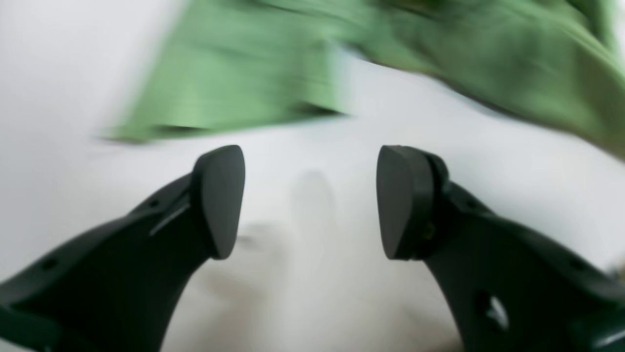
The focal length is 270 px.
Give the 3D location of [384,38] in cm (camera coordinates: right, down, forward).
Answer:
(5.3, -11.2, 21.2)

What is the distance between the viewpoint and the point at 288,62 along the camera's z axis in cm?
19.9

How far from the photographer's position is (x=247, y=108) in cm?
18.9

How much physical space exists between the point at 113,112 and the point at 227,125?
7.9 cm

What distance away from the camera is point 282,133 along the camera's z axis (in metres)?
0.187

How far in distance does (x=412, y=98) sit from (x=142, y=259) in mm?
198

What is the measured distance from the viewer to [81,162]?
0.563ft

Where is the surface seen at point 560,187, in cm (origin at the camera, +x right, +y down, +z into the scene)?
(17.2, 0.6, 18.5)

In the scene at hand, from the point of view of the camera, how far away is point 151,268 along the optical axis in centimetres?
6.8

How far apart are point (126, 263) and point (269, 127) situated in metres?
0.138

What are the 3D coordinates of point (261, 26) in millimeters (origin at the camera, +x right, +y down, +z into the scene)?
(-44, -118, 206)

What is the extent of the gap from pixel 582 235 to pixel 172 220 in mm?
242

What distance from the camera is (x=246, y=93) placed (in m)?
0.192

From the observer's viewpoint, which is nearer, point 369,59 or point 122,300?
point 122,300

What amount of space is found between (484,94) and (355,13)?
12.0cm

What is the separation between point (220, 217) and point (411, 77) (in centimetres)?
18.4

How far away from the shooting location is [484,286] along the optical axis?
0.216 feet

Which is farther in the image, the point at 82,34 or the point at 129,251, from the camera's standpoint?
the point at 82,34

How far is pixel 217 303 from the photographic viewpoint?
153mm

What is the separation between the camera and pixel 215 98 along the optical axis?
7.42 inches

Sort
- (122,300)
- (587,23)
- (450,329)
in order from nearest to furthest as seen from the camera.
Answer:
1. (122,300)
2. (450,329)
3. (587,23)

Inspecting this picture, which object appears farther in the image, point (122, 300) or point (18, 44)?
point (18, 44)

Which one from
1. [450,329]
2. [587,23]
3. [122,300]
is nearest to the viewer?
[122,300]
